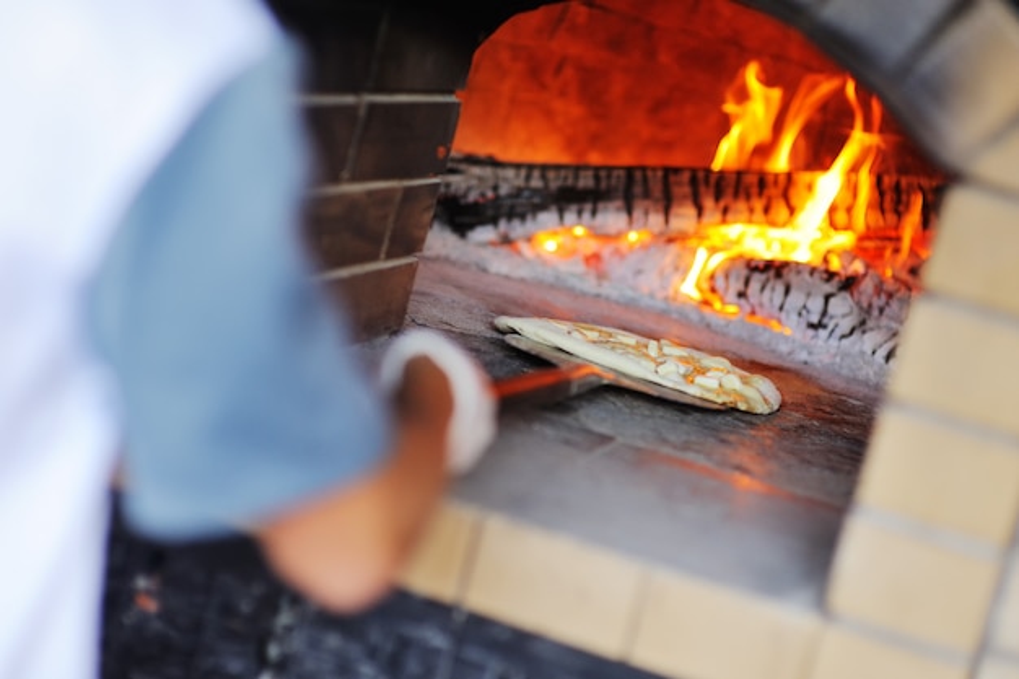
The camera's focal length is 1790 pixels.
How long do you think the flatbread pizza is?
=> Measured along its longest side, the flatbread pizza is about 0.27 m.
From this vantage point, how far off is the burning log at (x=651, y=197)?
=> Looking through the camera, the burning log at (x=651, y=197) is about 2.27 m away.
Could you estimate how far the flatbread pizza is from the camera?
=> The camera is separated from the flatbread pizza by 1.65 m.
